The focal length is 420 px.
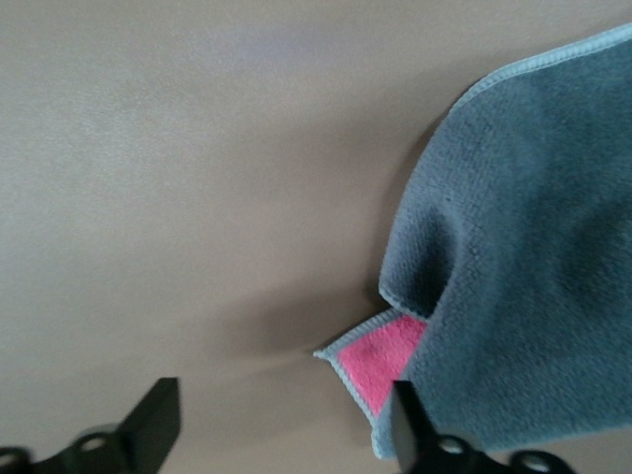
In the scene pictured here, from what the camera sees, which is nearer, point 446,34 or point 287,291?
point 446,34

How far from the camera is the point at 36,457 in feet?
0.693

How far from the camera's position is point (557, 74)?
16.1cm

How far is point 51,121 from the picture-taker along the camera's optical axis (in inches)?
6.72

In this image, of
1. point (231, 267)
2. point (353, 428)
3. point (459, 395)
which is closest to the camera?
point (459, 395)

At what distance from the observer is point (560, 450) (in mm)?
210

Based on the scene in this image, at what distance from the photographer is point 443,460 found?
4.00 inches

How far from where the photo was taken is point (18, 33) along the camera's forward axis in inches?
6.39

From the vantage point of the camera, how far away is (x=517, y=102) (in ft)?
0.517

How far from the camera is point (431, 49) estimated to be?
0.164 m

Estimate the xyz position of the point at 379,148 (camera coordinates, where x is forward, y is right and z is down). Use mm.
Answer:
(173, 27, -37)

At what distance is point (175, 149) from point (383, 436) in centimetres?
15.6

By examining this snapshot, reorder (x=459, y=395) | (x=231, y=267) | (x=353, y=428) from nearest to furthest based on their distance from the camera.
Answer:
1. (x=459, y=395)
2. (x=231, y=267)
3. (x=353, y=428)

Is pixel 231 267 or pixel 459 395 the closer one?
pixel 459 395

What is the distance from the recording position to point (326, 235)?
0.183 metres

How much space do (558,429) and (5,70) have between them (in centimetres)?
25.2

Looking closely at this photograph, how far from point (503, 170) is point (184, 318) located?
150 mm

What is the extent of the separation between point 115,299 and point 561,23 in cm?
22.1

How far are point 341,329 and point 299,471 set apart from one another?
0.083m

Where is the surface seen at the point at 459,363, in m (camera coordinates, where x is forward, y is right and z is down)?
(0.157, 0.055, 0.048)

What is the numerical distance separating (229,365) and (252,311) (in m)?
0.031

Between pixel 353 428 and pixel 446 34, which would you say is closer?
pixel 446 34

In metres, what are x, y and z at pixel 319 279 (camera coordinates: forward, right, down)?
(0.188, 0.002, 0.019)
